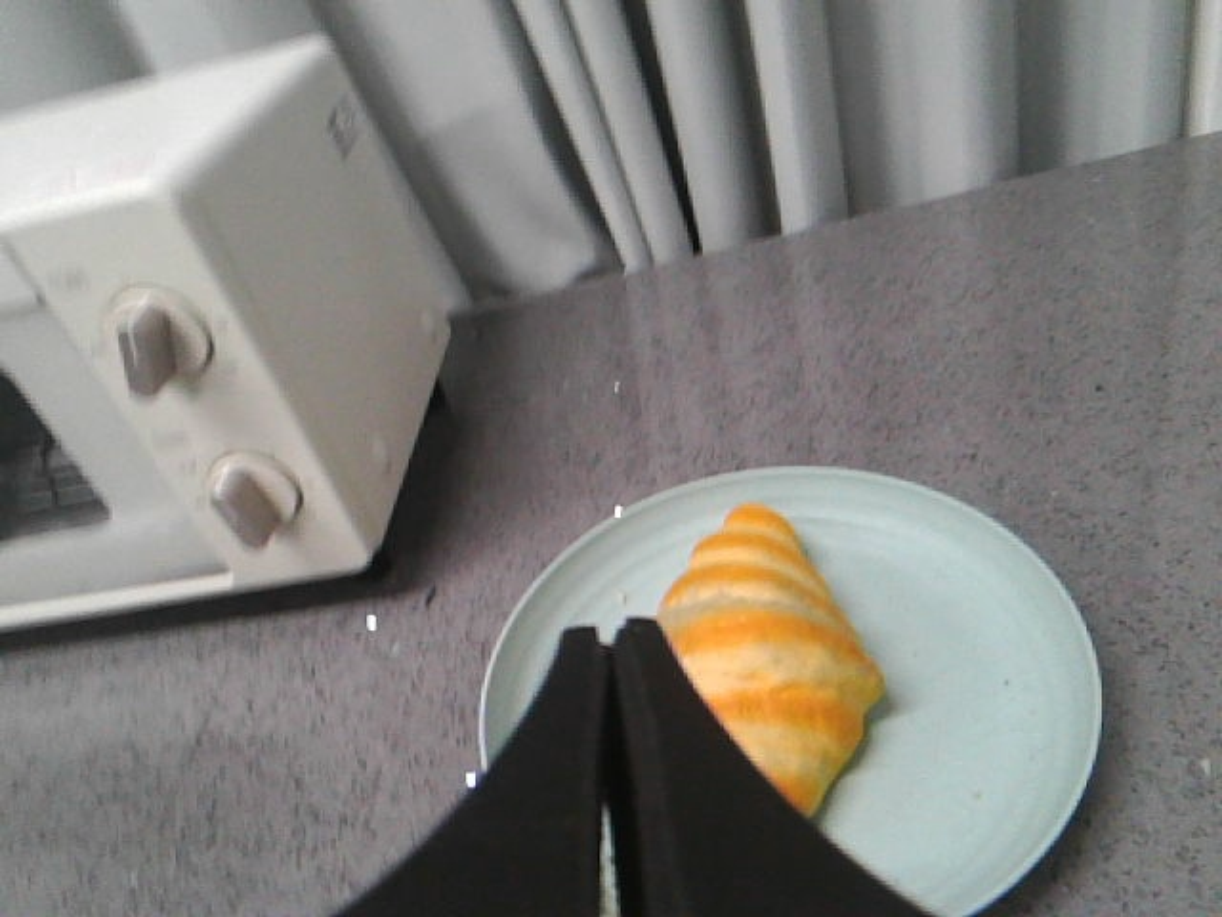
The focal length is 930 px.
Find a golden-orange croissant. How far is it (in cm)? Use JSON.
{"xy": [766, 644], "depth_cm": 29.1}
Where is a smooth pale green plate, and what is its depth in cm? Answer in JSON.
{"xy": [965, 782], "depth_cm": 29.0}
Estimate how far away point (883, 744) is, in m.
0.307
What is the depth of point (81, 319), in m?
0.334
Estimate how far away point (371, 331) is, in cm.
44.4
